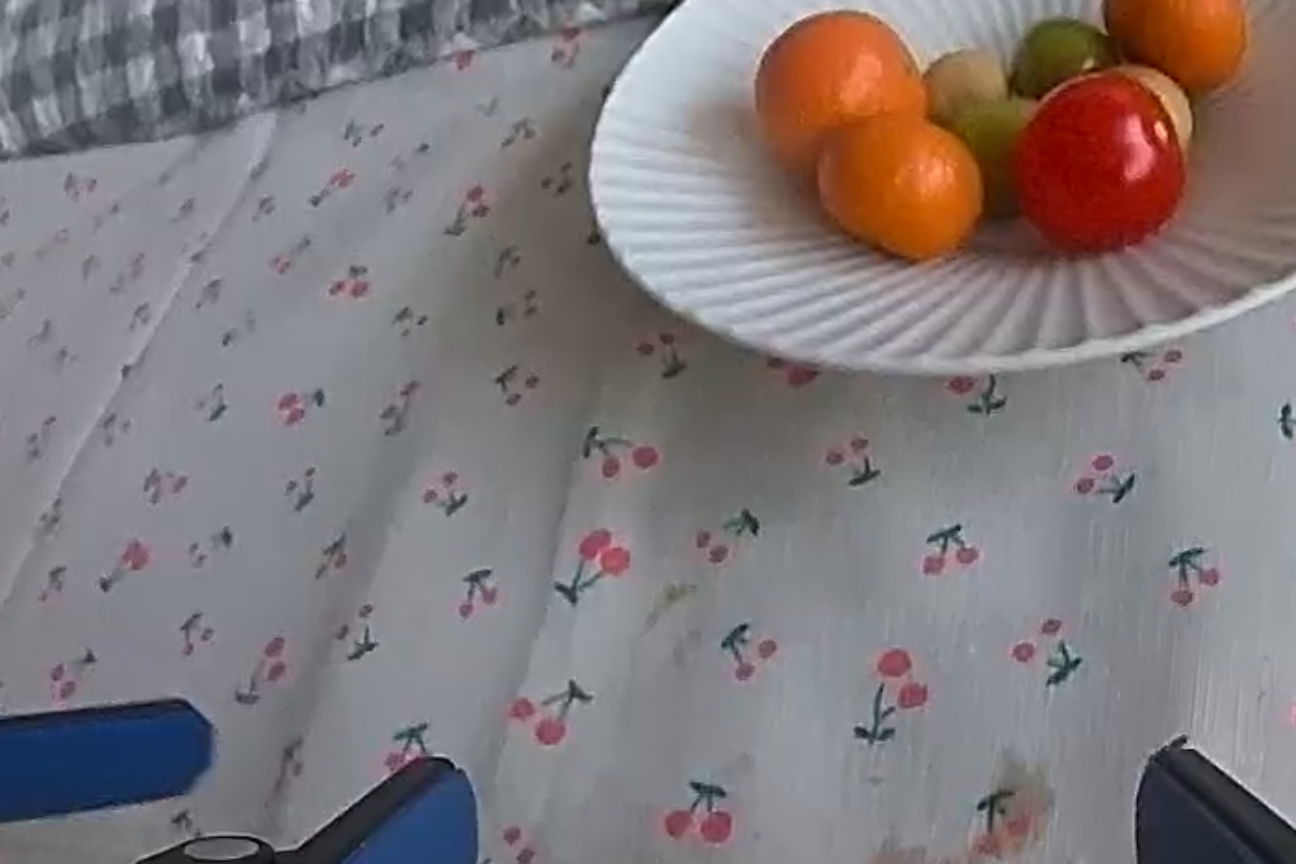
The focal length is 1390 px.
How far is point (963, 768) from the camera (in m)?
0.242
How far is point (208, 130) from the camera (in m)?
0.511
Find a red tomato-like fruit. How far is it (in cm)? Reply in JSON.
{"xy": [1102, 171], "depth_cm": 28.5}
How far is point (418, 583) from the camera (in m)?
0.310
